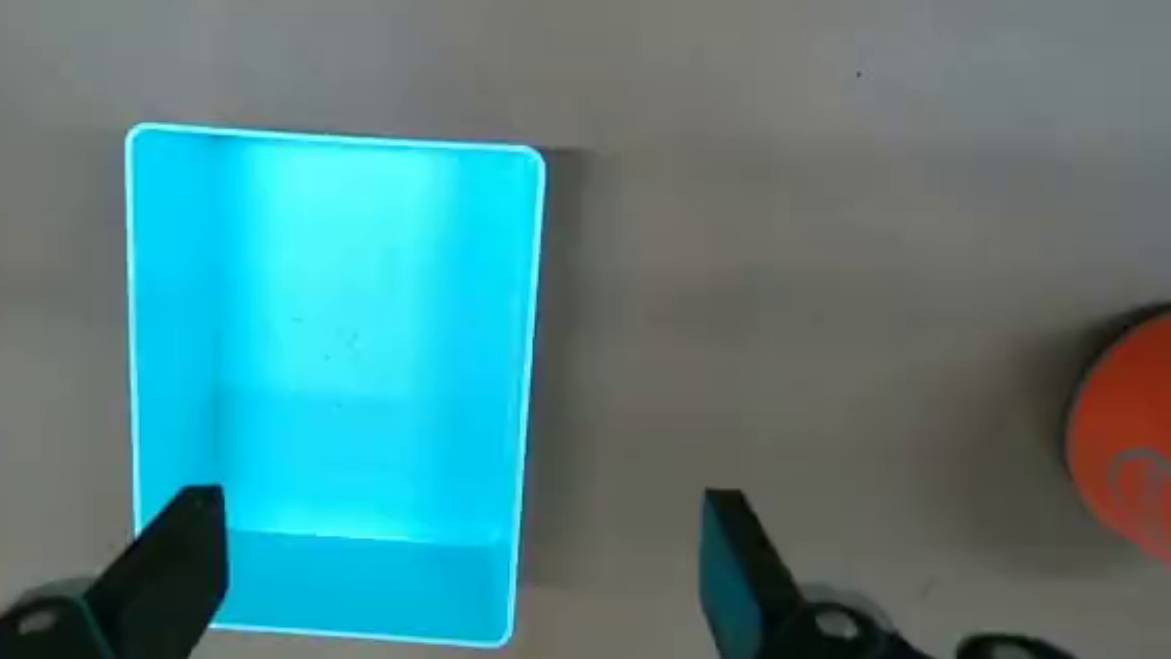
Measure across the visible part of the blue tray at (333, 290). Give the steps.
True size ≈ 33.5 cm
Opposite edges: (307, 633), (337, 137)
Size in the image = sqrt((337 - 307)^2 + (633 - 137)^2) = 497 px
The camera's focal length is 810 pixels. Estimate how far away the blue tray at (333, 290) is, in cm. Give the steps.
Distance from the camera = focal length * true size / size in the image = 810 * 33.5 / 497 = 54.6 cm
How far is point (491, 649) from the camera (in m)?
0.63
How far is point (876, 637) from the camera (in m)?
0.09
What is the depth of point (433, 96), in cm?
55.0
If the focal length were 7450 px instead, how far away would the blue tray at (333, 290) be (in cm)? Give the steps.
Distance from the camera = focal length * true size / size in the image = 7450 * 33.5 / 497 = 502.2 cm
